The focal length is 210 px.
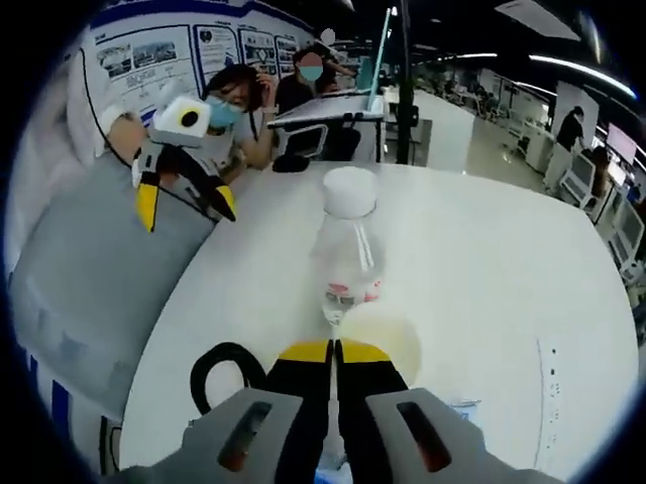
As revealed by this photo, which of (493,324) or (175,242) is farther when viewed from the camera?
(175,242)

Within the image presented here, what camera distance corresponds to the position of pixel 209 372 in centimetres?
19.7

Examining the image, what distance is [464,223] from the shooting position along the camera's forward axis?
1.169ft

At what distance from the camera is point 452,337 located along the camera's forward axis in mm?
216

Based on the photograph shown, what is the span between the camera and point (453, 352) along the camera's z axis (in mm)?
203

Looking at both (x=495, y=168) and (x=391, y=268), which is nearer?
(x=391, y=268)

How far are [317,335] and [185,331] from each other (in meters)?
0.20

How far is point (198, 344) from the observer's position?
22.4cm

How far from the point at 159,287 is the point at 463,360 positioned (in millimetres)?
490

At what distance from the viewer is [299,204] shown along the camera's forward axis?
423 millimetres

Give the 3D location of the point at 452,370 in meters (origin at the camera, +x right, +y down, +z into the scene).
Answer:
(0.138, 0.145, 0.187)

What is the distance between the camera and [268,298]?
0.902 ft

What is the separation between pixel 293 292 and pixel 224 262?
0.14m

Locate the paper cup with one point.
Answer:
(377, 339)

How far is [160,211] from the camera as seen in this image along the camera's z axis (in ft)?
0.95

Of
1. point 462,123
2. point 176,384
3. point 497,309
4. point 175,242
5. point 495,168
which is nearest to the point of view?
point 176,384

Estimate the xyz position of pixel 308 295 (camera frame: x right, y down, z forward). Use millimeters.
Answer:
(-33, 67, 276)

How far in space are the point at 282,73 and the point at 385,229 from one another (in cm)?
359.2
